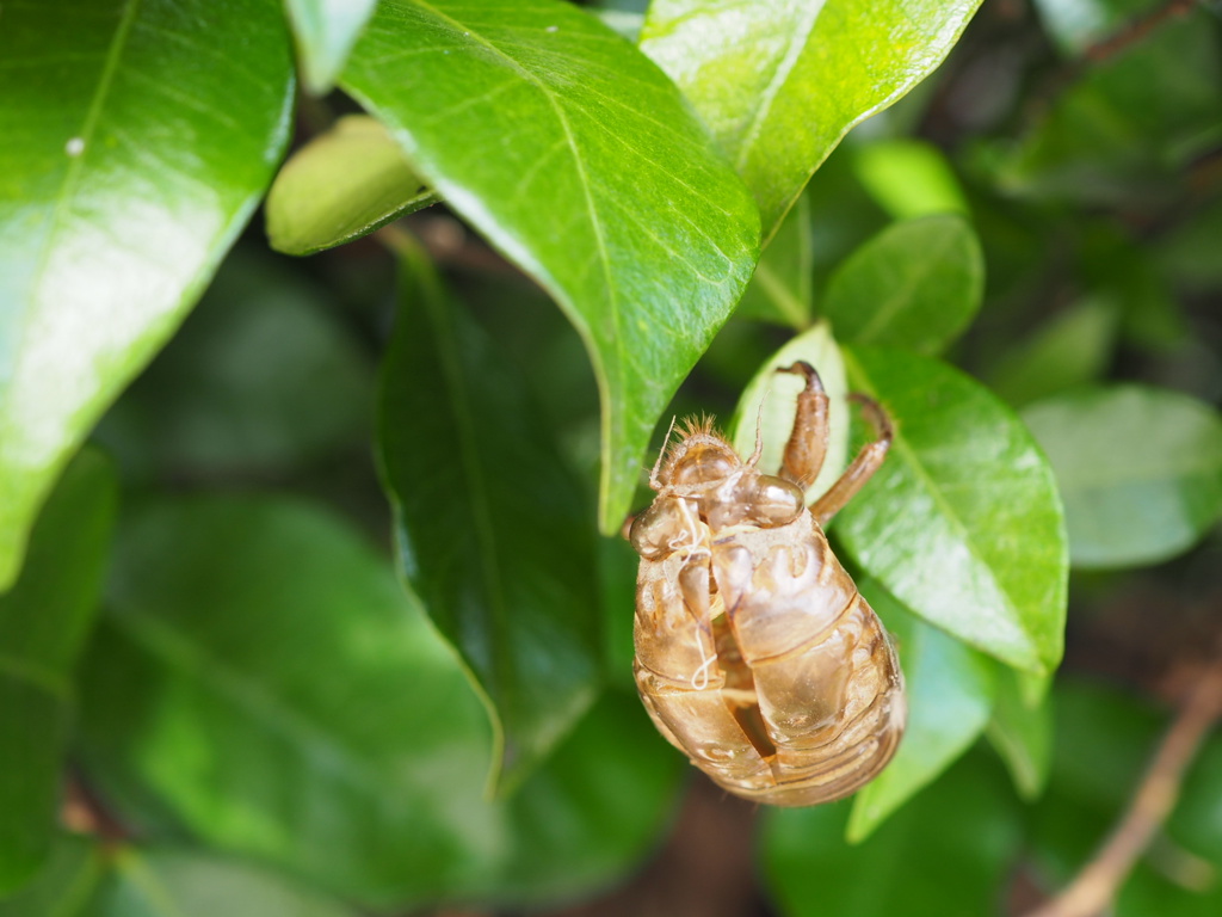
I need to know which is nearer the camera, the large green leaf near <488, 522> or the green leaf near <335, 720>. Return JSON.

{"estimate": "large green leaf"}

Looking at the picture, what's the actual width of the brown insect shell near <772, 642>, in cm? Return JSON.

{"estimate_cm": 1.6}

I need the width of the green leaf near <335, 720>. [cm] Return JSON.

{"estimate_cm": 2.9}

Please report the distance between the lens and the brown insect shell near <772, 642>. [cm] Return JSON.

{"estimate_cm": 11.2}

